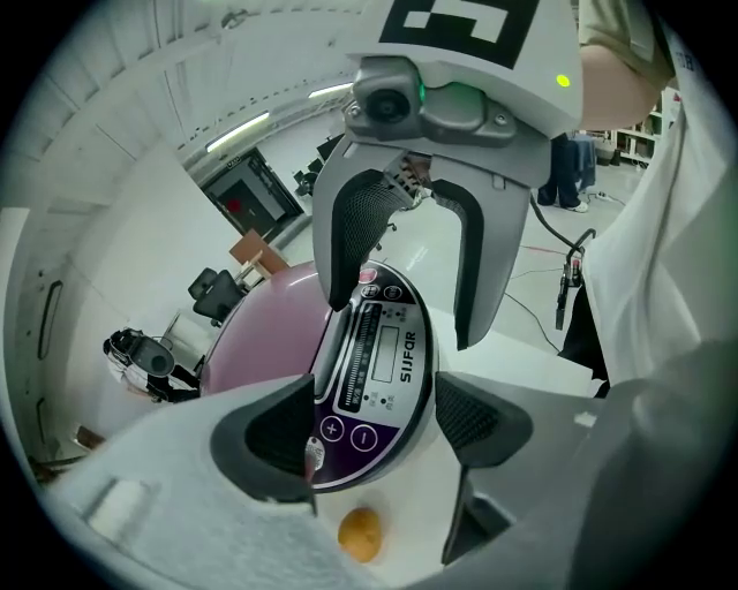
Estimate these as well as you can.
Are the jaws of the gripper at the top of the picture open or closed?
Open
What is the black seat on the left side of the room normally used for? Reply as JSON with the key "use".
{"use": "sitting on"}
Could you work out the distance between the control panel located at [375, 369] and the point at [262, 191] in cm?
577.1 centimetres
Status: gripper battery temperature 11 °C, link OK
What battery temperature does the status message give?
11 °C
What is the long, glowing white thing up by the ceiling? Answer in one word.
Light
